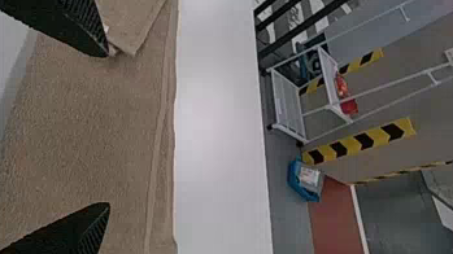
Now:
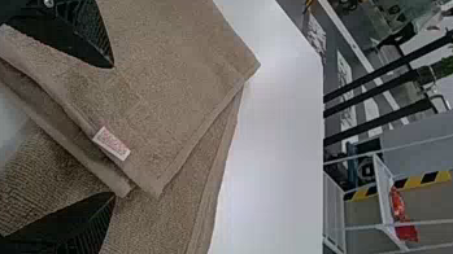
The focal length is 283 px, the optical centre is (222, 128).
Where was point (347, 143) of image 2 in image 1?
[296, 43]
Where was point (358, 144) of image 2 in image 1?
[307, 42]
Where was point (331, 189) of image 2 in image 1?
[287, 88]
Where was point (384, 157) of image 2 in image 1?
[329, 48]
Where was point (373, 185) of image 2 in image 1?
[322, 76]
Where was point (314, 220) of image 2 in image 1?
[252, 79]
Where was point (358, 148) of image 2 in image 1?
[307, 46]
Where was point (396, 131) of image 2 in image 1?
[339, 21]
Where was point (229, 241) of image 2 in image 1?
[189, 89]
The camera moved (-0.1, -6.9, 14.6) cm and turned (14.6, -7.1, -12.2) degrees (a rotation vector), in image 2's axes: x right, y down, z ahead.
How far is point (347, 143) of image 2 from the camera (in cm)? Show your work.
Match in image 1: (296, 43)
Lens distortion: small
With the camera's turn undone = (296, 43) rotated by (-14.6, 7.1, 12.2) degrees = (340, 136)
Disparity in x = 340 − 347 = -7 px, too small to triangulate
Depth by eye ≈ 269.3 cm
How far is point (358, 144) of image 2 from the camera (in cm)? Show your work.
Match in image 1: (307, 42)
Lens distortion: small
With the camera's turn undone = (307, 42) rotated by (-14.6, 7.1, 12.2) degrees = (352, 138)
Disparity in x = 352 − 358 = -6 px, too small to triangulate
Depth by eye ≈ 260.6 cm
